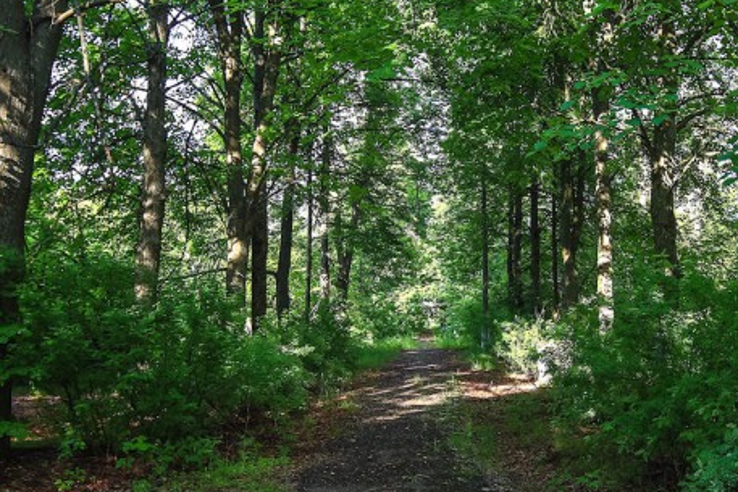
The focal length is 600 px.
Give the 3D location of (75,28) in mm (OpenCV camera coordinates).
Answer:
(-4194, -3123, 9286)

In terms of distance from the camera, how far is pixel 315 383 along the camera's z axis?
46.9ft

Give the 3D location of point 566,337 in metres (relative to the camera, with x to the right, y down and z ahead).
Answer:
(2.82, 1.32, 8.37)

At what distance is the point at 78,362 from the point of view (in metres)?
6.83

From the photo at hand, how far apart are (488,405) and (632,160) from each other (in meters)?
7.49

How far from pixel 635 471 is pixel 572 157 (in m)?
8.54

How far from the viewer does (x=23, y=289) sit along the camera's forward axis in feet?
21.8

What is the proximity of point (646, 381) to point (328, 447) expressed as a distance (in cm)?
489

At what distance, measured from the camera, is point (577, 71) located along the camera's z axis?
11671 mm

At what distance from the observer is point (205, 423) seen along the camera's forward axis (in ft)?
26.6

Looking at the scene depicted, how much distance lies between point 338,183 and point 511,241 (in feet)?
26.2

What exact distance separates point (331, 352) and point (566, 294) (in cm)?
680

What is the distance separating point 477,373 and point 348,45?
12.0 metres

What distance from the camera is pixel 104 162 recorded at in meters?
10.7

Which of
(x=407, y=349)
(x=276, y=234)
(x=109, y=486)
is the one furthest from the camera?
(x=407, y=349)

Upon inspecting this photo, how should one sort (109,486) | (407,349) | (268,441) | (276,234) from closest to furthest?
(109,486) < (268,441) < (276,234) < (407,349)

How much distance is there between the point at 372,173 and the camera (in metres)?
16.9

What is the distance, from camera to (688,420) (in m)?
5.24

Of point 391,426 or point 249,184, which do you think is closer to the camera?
point 391,426

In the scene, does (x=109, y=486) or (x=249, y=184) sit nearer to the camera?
(x=109, y=486)

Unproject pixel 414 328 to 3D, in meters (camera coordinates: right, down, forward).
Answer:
(3.43, 6.17, 44.84)

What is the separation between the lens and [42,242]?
7769 mm

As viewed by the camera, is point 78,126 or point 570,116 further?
point 78,126
